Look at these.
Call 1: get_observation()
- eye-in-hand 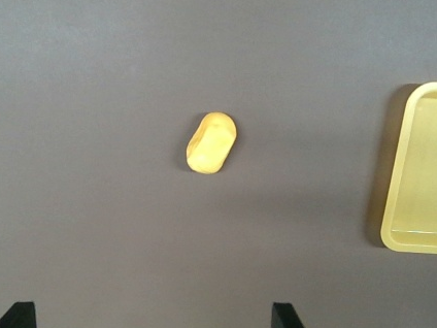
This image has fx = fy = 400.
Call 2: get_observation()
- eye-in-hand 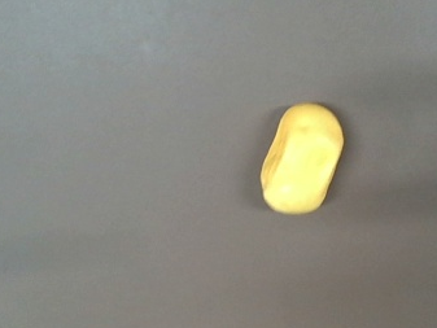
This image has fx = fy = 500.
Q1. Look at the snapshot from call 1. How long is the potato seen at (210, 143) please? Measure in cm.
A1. 9.9

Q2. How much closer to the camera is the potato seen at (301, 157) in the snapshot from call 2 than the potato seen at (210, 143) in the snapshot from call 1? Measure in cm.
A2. 17.2

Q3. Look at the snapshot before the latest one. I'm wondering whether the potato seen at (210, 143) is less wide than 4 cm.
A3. No.

